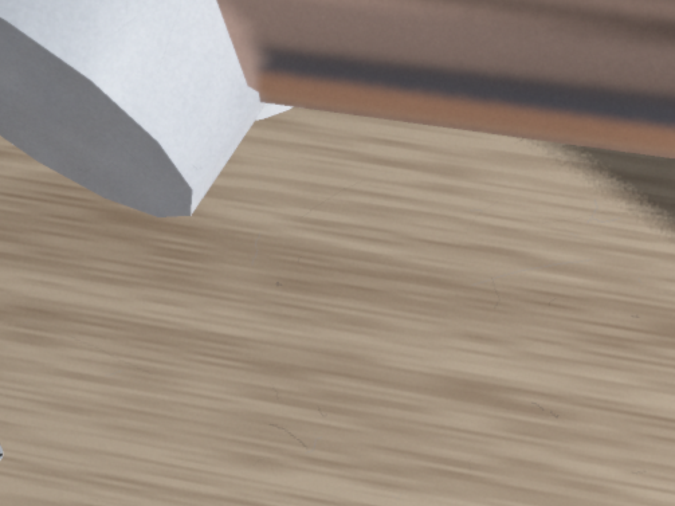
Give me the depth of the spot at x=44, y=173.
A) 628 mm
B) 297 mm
A
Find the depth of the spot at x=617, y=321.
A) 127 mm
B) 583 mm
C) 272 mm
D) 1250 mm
B
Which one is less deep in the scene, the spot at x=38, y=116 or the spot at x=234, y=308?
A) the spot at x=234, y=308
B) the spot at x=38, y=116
B
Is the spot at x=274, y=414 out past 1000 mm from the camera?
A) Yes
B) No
B
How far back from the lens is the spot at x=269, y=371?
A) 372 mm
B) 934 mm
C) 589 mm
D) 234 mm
C
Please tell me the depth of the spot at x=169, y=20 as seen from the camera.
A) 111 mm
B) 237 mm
B
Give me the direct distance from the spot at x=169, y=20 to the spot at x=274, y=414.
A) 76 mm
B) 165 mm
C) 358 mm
C
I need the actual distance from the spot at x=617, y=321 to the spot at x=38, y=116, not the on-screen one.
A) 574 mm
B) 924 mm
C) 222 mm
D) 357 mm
D
